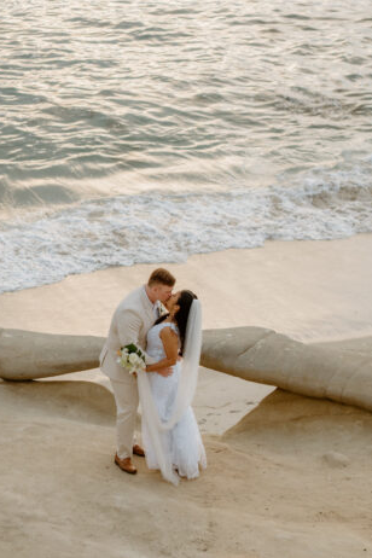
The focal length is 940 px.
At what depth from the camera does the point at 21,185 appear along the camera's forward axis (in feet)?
50.1

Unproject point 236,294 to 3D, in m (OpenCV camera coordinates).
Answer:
(0.63, 0.19, 11.90)

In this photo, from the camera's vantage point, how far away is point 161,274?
6.92 metres

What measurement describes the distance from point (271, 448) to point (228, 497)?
1.20 m

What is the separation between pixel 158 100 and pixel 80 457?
13.1 m

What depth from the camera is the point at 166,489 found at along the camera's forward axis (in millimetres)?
7083

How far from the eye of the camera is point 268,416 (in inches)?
344

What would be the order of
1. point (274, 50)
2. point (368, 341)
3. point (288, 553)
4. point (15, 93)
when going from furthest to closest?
point (274, 50) > point (15, 93) > point (368, 341) > point (288, 553)

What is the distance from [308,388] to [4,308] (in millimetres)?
4317

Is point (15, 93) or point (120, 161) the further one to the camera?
point (15, 93)

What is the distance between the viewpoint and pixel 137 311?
707cm

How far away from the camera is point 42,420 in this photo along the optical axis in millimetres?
8183

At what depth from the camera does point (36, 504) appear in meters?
6.46

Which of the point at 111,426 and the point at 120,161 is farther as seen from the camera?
the point at 120,161

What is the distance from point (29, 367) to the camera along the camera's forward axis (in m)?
8.68

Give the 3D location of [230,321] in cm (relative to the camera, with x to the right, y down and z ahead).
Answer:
(51, 50, 1107)

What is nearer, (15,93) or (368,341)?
(368,341)

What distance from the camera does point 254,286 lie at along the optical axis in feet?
39.7

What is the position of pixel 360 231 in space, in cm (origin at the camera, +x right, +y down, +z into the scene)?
(256, -71, 1396)

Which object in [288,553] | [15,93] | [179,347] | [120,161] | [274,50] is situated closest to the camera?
[288,553]

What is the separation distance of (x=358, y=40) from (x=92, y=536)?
66.2 ft

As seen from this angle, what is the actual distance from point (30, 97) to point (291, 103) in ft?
17.8

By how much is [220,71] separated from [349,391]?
14356mm
